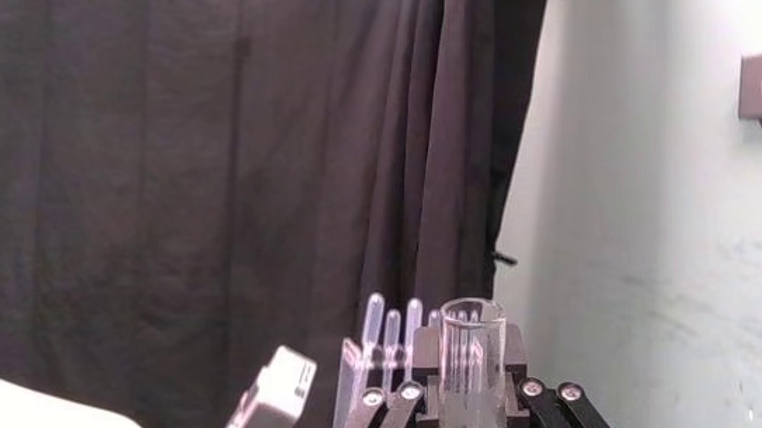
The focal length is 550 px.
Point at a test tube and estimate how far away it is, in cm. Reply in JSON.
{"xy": [482, 413], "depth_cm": 14.3}
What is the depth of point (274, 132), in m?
1.22
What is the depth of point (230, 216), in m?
1.20
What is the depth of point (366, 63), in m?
1.25
